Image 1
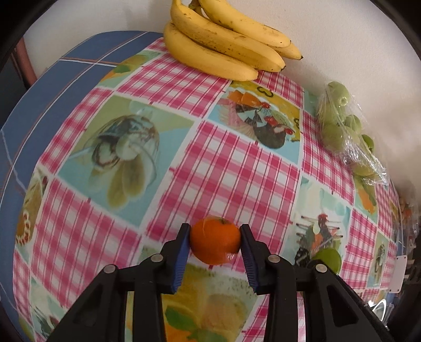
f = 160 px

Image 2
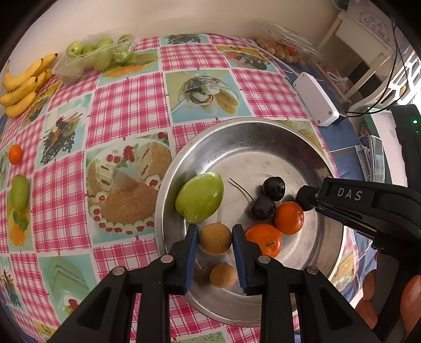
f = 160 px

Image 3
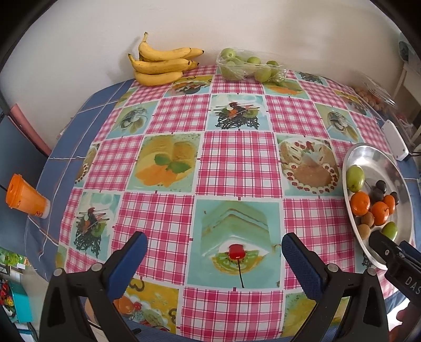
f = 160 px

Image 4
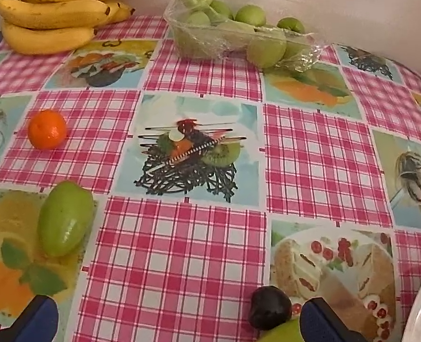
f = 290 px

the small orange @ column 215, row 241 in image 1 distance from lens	9.8 centimeters.
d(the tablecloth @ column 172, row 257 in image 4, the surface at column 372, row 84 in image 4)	35.2 centimeters.
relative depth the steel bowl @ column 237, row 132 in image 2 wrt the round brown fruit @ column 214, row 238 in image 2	6.3 centimeters.
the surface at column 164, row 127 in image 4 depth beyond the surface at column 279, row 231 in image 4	5.3 centimeters.
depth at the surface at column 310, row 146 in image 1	18.6 centimeters.
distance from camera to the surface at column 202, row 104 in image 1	16.6 centimeters.
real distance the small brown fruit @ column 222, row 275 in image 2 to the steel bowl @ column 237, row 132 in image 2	15.2 centimeters.
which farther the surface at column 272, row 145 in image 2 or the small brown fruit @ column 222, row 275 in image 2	The surface at column 272, row 145 in image 2.
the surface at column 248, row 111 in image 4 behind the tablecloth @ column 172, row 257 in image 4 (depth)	9.0 centimeters.
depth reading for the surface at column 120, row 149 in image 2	16.9 centimeters.
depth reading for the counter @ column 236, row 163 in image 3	24.4 centimeters.
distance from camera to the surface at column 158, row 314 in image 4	17.0 centimeters.
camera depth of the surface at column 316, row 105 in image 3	29.3 centimeters.
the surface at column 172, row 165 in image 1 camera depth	14.1 centimeters.
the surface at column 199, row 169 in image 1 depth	14.5 centimeters.
